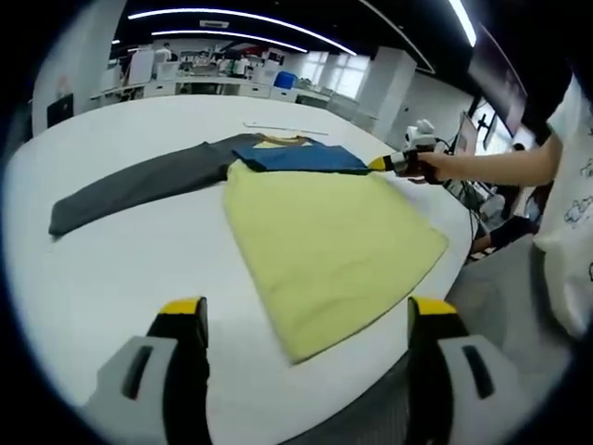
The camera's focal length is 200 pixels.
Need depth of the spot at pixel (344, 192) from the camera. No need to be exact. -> 34 cm.
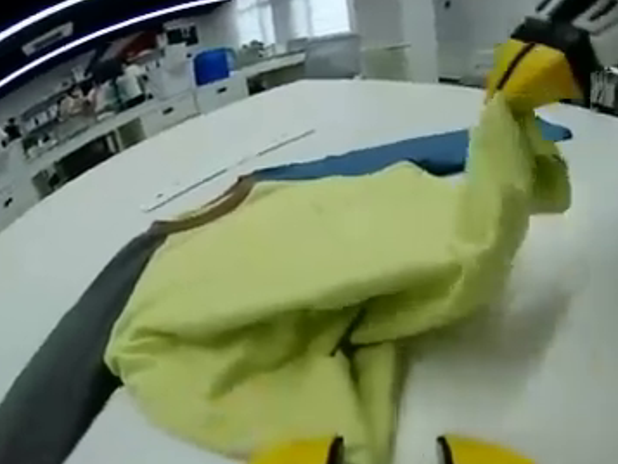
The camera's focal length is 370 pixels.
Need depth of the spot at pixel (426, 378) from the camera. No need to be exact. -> 17 cm.
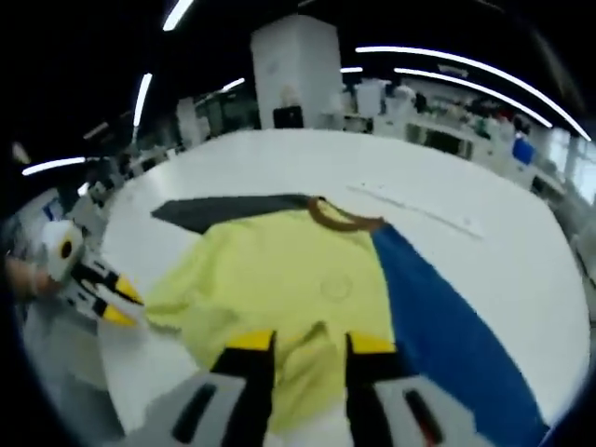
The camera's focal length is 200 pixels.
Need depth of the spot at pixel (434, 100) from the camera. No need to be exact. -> 339 cm.
